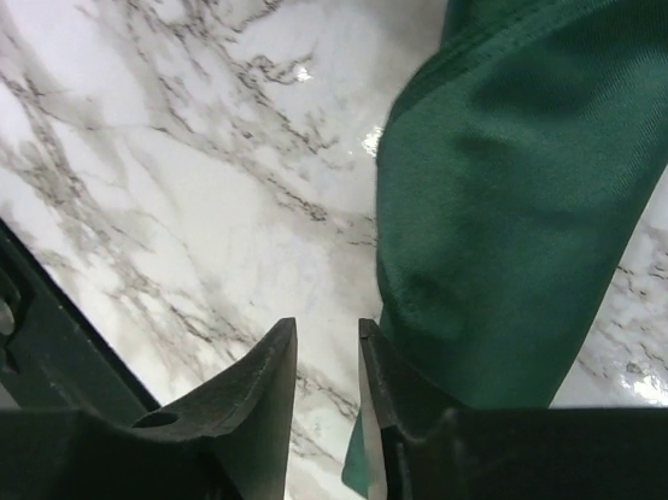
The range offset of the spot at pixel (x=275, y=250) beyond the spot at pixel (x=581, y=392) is 5.0 centimetres.
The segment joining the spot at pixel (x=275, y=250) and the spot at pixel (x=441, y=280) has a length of 9.2 centimetres.
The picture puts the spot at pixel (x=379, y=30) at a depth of 16.5 centimetres.
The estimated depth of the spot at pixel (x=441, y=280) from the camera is 14.1 centimetres.
